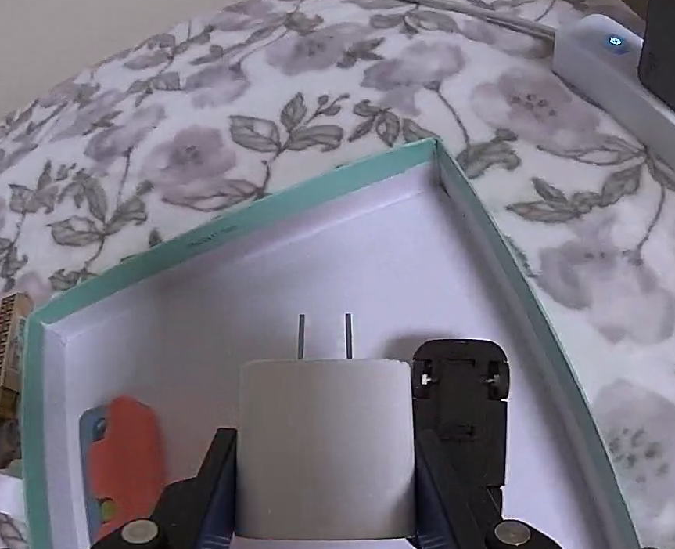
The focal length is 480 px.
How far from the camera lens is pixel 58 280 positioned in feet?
0.886

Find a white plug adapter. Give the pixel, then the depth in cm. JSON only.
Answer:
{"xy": [323, 444], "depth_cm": 10.0}

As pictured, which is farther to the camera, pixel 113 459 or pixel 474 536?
pixel 113 459

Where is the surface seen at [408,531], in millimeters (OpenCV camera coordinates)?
(16, 56, 94)

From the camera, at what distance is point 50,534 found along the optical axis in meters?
0.167

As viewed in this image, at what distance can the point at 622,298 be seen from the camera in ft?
0.593

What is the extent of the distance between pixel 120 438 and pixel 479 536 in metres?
0.160

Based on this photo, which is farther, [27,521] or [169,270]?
[169,270]

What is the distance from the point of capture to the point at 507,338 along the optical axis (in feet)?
0.602

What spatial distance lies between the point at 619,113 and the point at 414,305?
16.4 cm

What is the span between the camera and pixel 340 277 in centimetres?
21.7

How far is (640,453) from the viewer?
14.8 centimetres

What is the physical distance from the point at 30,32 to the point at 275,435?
501 millimetres

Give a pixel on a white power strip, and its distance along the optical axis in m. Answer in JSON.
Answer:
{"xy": [640, 92], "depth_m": 0.203}

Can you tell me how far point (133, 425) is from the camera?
0.601 ft

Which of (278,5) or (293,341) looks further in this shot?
(278,5)

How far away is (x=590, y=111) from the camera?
0.236 meters

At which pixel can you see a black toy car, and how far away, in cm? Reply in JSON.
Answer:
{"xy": [460, 389], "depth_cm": 15.3}

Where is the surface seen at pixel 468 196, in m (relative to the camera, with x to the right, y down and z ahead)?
(0.055, -0.033, 0.196)

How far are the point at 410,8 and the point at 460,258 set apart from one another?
22.8 centimetres
